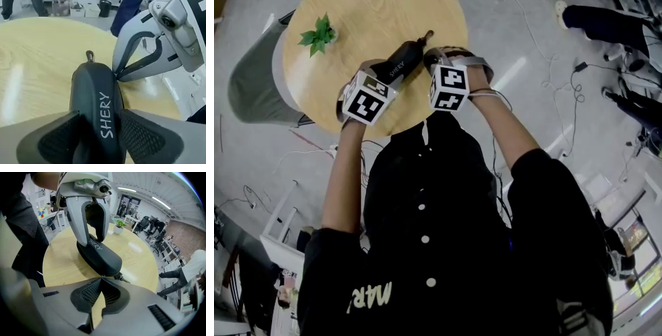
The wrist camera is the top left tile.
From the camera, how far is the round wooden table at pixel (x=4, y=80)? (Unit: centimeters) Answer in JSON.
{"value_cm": 14.7}
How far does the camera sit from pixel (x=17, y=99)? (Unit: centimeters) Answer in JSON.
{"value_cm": 14.4}
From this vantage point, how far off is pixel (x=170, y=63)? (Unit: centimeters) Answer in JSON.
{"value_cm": 12.5}
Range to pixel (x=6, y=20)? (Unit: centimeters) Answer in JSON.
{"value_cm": 112.3}
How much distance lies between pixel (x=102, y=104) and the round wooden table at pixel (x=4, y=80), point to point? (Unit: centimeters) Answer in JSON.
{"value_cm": 17.6}
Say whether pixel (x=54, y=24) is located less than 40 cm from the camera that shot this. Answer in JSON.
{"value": true}
